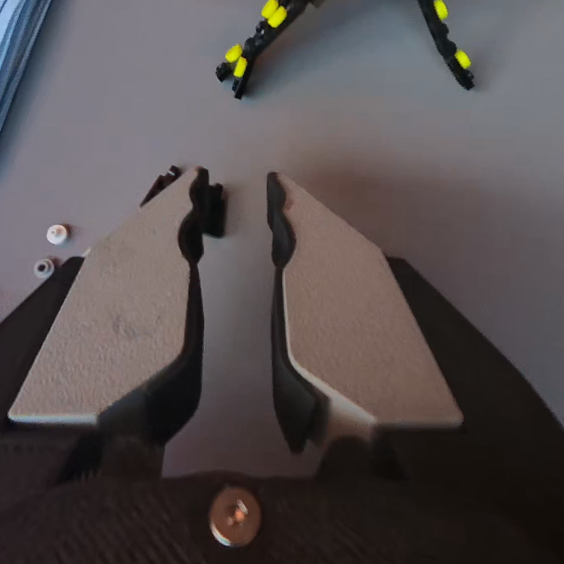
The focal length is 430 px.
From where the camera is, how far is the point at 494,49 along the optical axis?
0.192m

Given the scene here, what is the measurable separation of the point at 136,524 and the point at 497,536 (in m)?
0.041

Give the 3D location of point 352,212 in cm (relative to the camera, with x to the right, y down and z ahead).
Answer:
(2.8, -3.1, 17.9)

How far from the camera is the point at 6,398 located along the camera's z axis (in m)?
0.066

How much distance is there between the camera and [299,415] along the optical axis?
7.7 cm

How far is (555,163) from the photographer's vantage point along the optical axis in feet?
0.614

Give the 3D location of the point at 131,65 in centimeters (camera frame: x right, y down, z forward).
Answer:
(-7.0, -10.1, 18.0)

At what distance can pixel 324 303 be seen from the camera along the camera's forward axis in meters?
0.086

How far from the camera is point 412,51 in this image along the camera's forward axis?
189 millimetres

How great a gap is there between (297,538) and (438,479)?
22 mm

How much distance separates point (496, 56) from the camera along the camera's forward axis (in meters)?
0.192

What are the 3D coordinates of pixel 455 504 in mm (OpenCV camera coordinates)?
(21, 26, 61)

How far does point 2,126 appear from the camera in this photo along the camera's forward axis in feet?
0.563

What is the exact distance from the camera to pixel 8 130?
173mm
